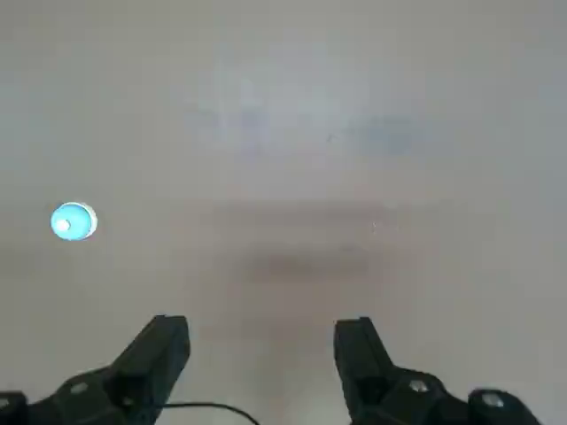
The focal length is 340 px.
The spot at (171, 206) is 0 inches above the work surface.
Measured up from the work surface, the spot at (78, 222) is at 1 inch.
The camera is 22 inches above the work surface.
